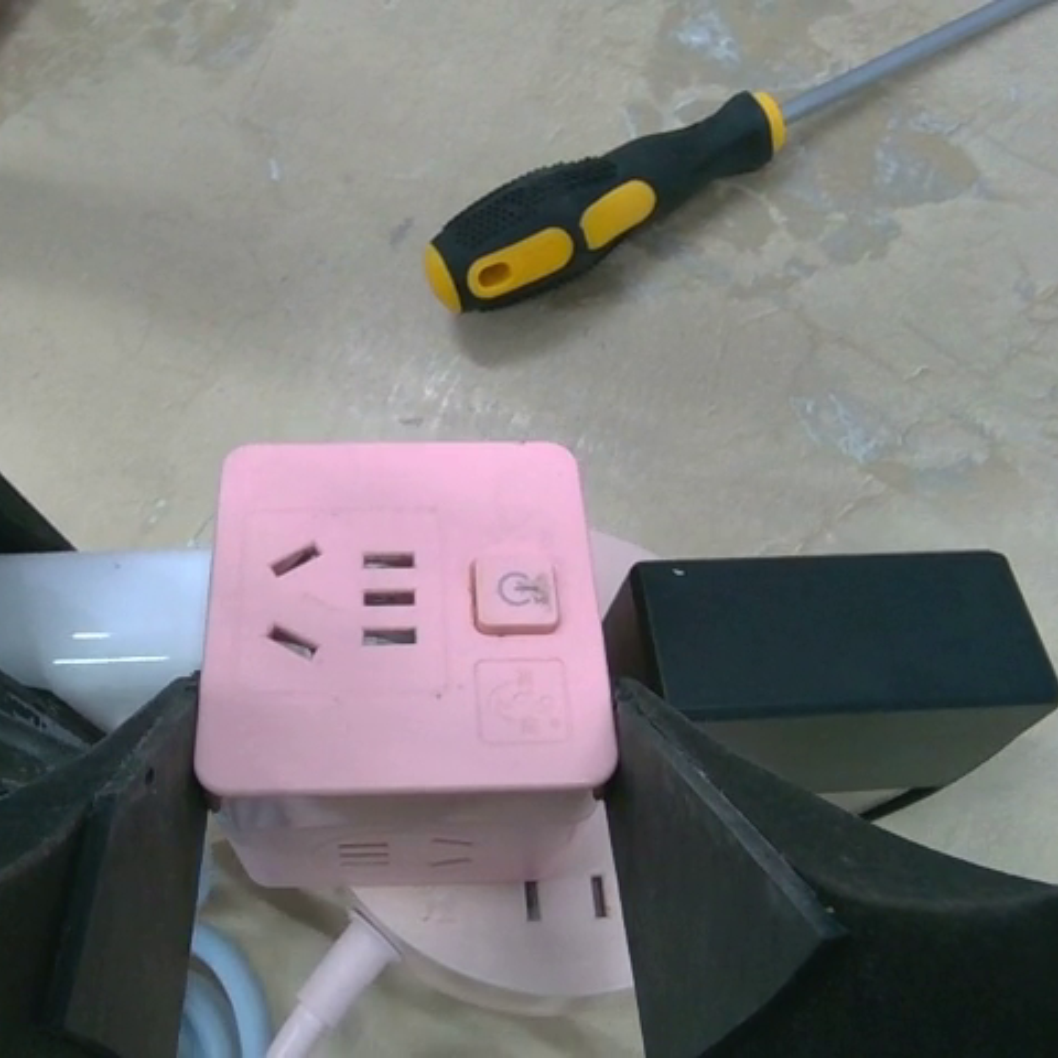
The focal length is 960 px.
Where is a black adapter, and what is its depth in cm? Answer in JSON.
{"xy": [858, 671], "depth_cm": 15.2}
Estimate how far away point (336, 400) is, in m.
0.279
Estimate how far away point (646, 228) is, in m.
0.270
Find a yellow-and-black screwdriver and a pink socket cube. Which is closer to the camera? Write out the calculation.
Yellow-and-black screwdriver: at (547, 225), depth ≈ 24.6 cm
Pink socket cube: at (404, 754), depth ≈ 13.1 cm
Compare the depths: 13.1 < 24.6
Closer: pink socket cube
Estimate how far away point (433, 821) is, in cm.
14.0
